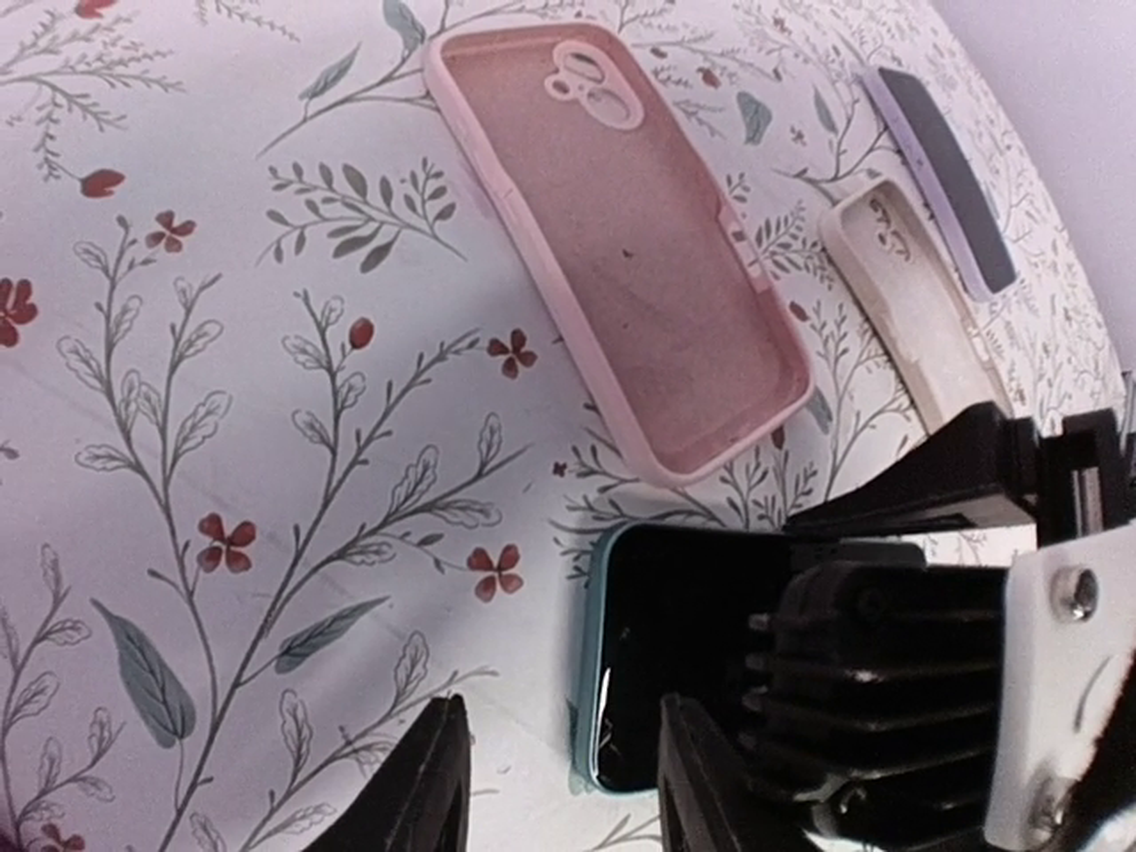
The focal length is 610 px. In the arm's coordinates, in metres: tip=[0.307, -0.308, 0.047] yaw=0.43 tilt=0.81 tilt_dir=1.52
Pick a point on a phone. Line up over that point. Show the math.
Phone: at (936, 160)
Going straight down, the gripper lands at: (483, 681)
Gap right in the image ≈ 0.241 m
Gap up in the image ≈ 0.234 m
Image right, in the arm's axes = (cos(yaw), sin(yaw)) = (cos(0.43), sin(0.43)) = (0.909, 0.417)
Image up, in the arm's axes = (-sin(yaw), cos(yaw)) = (-0.417, 0.909)
Move = gap right * image right + gap up * image up = 0.241 * (0.909, 0.417) + 0.234 * (-0.417, 0.909) = (0.121, 0.313) m
Goal = tip + move = (0.307, -0.308) + (0.121, 0.313) = (0.428, 0.005) m
Length of the move = sqrt(0.121^2 + 0.313^2) = 0.336 m
Lined up to begin with (within 0.02 m)? 0.336 >= 0.02, so no
